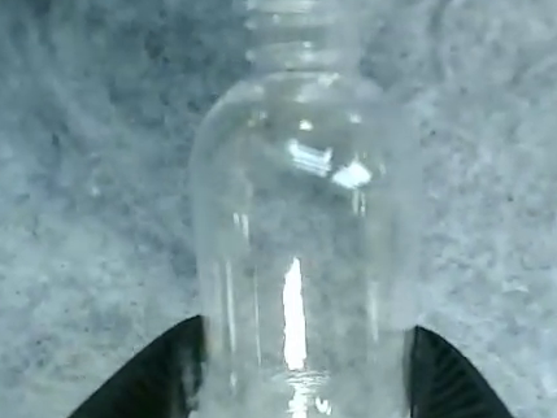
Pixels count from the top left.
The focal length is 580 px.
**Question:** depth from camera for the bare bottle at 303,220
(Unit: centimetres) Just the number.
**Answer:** 11.7

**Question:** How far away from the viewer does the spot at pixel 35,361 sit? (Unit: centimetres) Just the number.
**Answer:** 14.4

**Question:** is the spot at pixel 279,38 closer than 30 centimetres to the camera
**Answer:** Yes

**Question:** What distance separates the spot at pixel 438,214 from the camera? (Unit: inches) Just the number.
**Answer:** 4.9

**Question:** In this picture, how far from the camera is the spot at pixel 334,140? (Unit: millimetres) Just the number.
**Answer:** 112

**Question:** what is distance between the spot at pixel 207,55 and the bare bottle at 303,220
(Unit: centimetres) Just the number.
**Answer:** 3.7

